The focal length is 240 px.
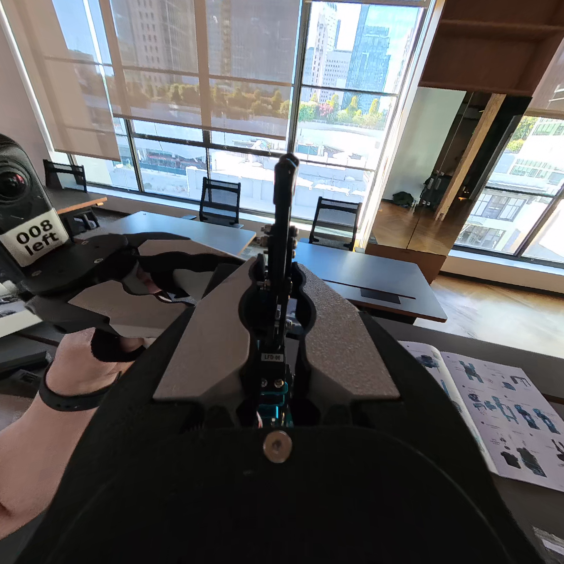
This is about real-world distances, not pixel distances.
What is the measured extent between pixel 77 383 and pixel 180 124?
401.9 centimetres

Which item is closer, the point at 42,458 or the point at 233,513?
the point at 233,513

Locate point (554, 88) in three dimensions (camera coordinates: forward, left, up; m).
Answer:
(2.322, -2.674, 1.898)

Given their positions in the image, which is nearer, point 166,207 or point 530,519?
point 530,519

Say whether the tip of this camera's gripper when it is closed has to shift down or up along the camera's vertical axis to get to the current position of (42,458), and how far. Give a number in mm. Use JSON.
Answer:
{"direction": "down", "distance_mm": 201}

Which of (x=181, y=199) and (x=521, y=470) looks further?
(x=181, y=199)

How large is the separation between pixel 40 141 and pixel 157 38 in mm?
2401

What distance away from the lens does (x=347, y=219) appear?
242.1 centimetres

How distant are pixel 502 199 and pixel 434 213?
47.15 inches

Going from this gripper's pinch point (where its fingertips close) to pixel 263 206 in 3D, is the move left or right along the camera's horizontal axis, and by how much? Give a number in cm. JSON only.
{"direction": "left", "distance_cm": 29.6}

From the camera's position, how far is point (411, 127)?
2.33m

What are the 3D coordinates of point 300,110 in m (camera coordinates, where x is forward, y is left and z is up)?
(2.960, -0.233, 2.151)

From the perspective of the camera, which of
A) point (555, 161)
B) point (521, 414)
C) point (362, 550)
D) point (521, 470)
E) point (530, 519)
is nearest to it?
point (362, 550)

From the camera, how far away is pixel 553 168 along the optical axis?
2.75 metres

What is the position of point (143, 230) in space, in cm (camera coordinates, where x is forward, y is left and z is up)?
(202.0, 118.0, 44.3)

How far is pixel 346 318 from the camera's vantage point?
9.0 centimetres

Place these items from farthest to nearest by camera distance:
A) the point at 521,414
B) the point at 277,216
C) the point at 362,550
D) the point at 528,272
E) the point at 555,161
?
the point at 528,272
the point at 555,161
the point at 521,414
the point at 277,216
the point at 362,550

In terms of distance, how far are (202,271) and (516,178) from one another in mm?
4152

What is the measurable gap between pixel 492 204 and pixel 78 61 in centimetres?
567.4

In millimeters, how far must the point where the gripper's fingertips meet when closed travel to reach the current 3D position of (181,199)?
4281

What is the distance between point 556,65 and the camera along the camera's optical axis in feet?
7.33

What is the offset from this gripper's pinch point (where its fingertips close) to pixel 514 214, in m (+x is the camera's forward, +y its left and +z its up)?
(2.938, -3.035, 0.871)

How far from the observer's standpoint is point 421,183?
2.55 metres

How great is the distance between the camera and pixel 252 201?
3.72m

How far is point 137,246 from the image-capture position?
19.0 cm

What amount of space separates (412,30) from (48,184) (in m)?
4.07

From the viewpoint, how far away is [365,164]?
3.13 m
